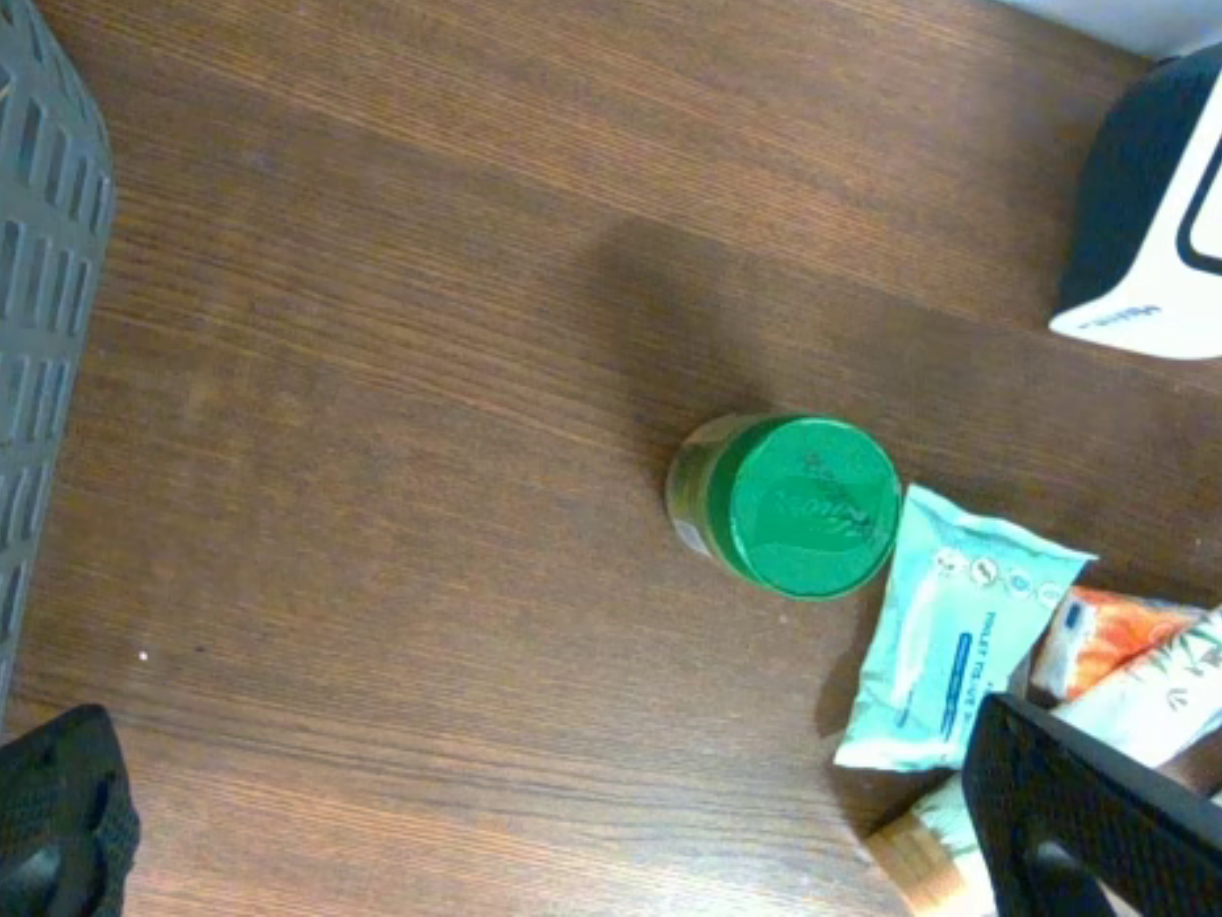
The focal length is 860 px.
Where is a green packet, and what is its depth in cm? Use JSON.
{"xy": [978, 576], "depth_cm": 37.4}
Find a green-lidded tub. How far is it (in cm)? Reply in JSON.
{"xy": [779, 479], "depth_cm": 29.8}
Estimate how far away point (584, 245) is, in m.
0.375
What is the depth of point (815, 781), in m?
0.399
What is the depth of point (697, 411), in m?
0.384
